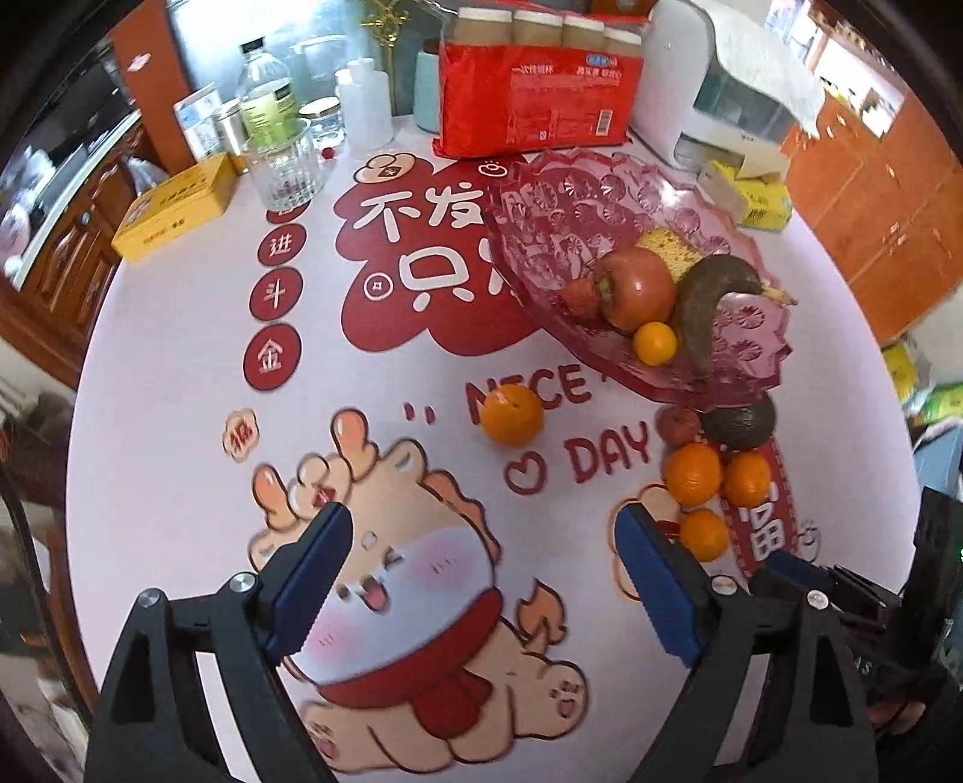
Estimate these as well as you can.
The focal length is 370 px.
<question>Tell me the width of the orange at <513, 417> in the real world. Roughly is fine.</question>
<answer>It measures about 4 cm.</answer>
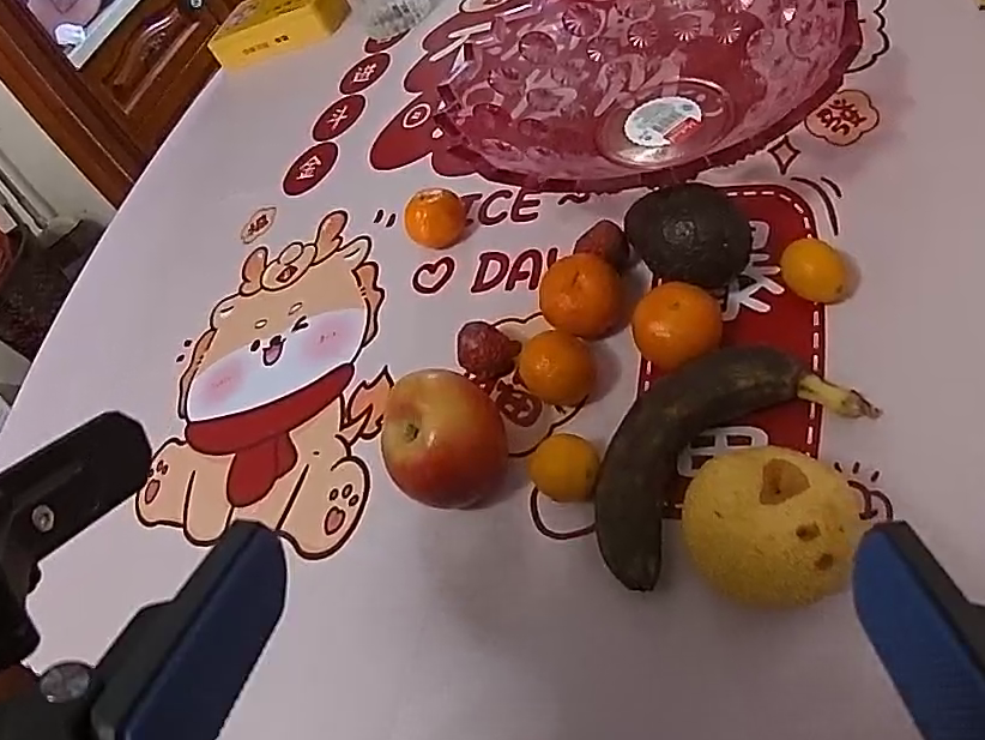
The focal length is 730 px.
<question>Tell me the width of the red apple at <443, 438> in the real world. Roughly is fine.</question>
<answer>It measures about 6 cm.</answer>
